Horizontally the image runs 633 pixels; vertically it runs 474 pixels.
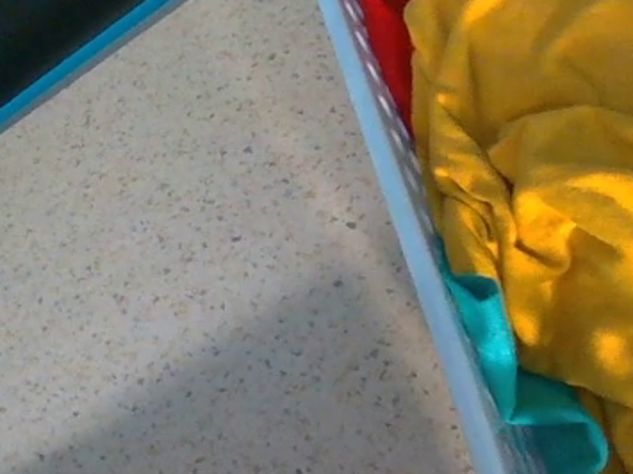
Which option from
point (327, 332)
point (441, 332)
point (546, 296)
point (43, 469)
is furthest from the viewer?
point (43, 469)

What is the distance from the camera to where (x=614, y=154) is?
0.610ft

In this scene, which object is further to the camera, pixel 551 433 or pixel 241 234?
pixel 241 234

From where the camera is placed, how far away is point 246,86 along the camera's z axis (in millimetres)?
360

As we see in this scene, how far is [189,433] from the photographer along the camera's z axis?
11.70 inches

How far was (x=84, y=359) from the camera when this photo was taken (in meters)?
0.339

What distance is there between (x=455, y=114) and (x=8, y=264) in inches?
11.10

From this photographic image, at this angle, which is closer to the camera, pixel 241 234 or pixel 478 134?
pixel 478 134

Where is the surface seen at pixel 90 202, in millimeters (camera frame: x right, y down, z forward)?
(-124, -19, 379)

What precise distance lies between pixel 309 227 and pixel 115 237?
0.373 feet

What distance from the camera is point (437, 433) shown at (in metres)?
0.253

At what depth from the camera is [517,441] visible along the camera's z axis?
0.188 metres

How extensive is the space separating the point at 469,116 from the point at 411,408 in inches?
4.30

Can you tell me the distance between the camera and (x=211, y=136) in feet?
1.173

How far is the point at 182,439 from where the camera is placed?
29.8 centimetres

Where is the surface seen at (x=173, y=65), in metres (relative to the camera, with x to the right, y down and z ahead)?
(-0.079, -0.094, 0.391)

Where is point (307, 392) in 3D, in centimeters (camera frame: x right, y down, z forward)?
(-0.4, 6.4, 28.1)

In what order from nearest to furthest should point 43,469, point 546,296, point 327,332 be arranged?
point 546,296 → point 327,332 → point 43,469

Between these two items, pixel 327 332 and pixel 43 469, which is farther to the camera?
pixel 43 469

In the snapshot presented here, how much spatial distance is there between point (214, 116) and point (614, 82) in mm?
209

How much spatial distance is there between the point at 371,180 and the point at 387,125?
0.088 meters

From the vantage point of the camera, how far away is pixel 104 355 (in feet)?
1.098

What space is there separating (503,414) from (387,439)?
8.5cm
